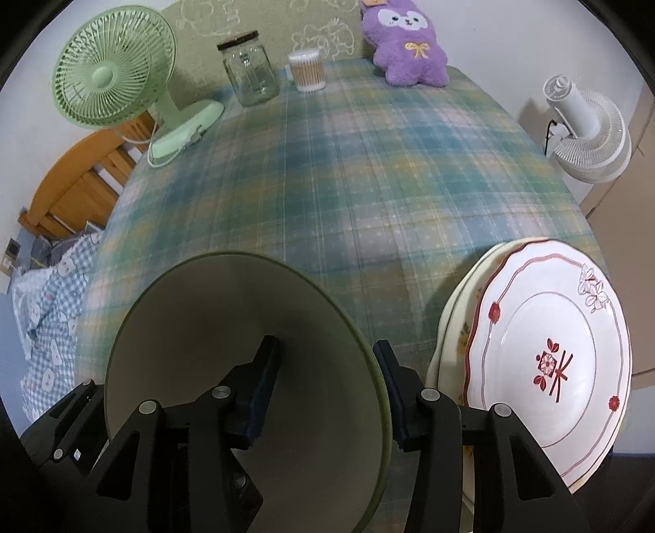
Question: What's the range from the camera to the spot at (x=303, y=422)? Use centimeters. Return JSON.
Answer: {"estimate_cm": 10.9}

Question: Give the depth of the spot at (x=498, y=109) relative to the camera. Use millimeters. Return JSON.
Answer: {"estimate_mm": 272}

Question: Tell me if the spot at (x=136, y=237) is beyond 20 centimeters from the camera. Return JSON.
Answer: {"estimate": true}

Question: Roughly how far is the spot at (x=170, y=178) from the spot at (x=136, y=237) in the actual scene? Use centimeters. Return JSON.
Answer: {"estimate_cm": 10.6}

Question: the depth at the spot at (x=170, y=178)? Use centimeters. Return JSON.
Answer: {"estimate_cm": 30.8}

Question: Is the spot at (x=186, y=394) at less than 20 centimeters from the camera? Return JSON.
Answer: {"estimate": true}

